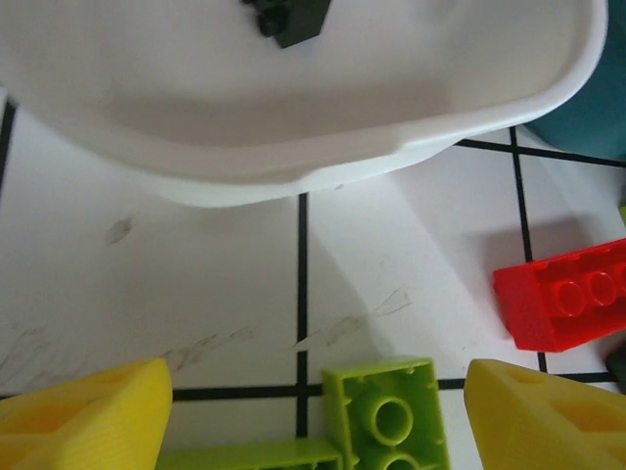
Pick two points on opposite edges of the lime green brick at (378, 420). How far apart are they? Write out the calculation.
Actual span: about 3.6 cm
Endpoints: (326, 429), (441, 411)
Apparent span = sqrt((441 - 326)^2 + (429 - 411)^2) = 116 px
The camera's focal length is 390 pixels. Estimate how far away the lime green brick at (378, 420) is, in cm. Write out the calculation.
Distance = focal length * actual span / apparent span = 390 * 3.6 / 116 = 12.1 cm
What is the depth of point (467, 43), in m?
0.154
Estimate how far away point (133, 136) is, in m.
0.069
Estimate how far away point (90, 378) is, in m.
0.080
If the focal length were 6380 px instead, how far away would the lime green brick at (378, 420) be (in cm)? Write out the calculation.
Distance = focal length * actual span / apparent span = 6380 * 3.6 / 116 = 198.0 cm
